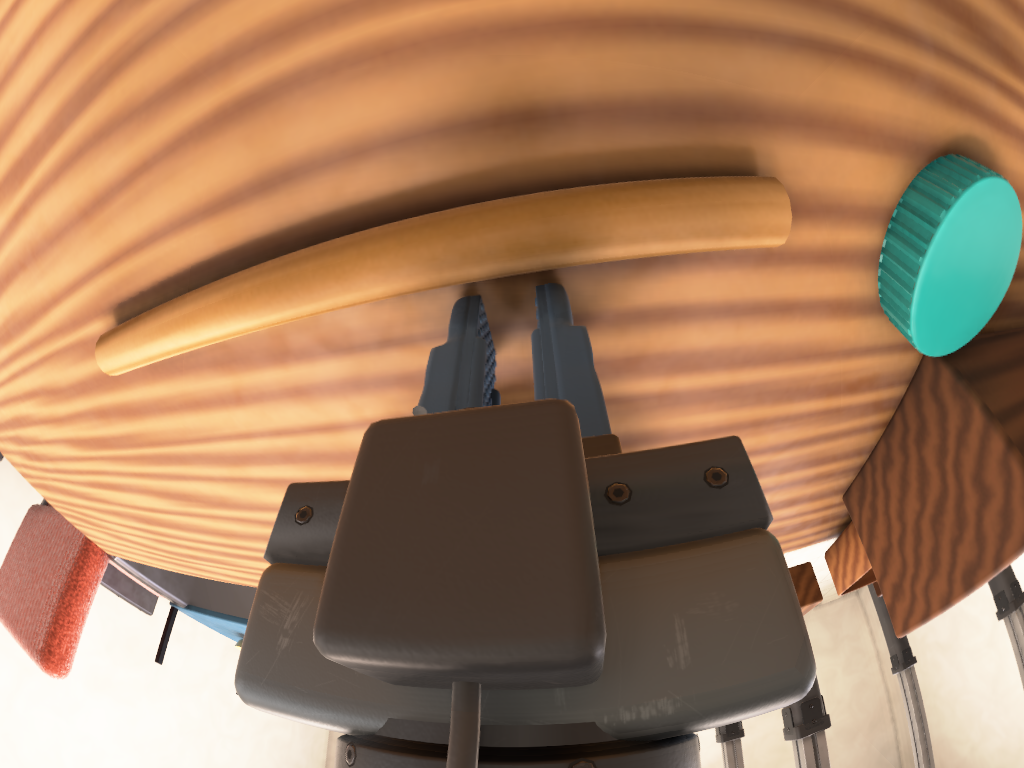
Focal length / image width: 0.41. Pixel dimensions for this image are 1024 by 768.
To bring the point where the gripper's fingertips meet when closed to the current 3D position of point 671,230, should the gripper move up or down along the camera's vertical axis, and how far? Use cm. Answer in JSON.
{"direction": "up", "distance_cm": 2.0}

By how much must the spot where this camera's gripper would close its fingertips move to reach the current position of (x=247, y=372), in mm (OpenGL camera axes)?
(-127, -18, -16)

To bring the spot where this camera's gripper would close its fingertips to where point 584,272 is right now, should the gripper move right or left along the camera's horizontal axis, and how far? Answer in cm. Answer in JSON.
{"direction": "right", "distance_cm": 2.5}

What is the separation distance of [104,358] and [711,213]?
0.26 meters

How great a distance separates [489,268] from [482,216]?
15 millimetres

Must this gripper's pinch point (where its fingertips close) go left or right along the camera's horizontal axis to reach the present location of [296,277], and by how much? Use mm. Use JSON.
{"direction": "left", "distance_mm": 70}

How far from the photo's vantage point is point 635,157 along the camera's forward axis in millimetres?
114

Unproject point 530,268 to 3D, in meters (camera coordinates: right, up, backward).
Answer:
(0.005, 0.034, -0.119)

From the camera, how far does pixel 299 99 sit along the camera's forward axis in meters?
0.10

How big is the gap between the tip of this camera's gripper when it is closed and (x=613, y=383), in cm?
5.3

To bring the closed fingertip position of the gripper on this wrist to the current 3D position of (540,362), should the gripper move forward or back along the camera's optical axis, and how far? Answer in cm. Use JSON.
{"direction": "back", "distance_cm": 4.3}

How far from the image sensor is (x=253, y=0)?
0.07 metres

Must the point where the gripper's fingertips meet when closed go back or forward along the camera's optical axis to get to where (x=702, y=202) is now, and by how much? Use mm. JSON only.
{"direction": "back", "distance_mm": 53}

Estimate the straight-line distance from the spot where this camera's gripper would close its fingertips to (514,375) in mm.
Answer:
27

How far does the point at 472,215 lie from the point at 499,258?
0.049 feet

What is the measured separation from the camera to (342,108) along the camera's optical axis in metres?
0.10

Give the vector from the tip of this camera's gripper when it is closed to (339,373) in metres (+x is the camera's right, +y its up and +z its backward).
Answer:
(-0.077, -0.019, -0.017)

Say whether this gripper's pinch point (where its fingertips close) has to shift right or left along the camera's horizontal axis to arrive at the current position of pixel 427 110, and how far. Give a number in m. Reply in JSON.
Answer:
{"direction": "left", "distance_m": 0.026}

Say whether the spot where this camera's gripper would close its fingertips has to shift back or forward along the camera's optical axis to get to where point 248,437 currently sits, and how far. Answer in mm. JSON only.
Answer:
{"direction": "forward", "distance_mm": 48}

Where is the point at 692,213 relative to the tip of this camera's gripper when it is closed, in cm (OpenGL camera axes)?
(5.0, 2.5, 5.2)
